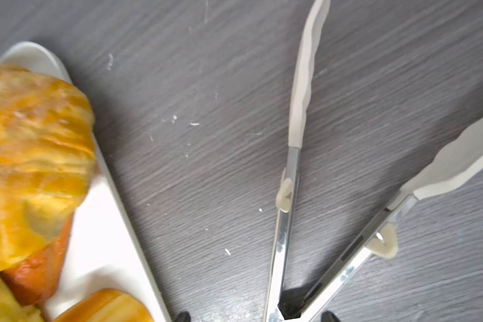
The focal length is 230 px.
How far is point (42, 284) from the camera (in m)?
0.201
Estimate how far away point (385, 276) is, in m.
0.159
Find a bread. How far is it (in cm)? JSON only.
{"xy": [17, 189], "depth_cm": 13.2}
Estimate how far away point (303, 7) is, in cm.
15.1
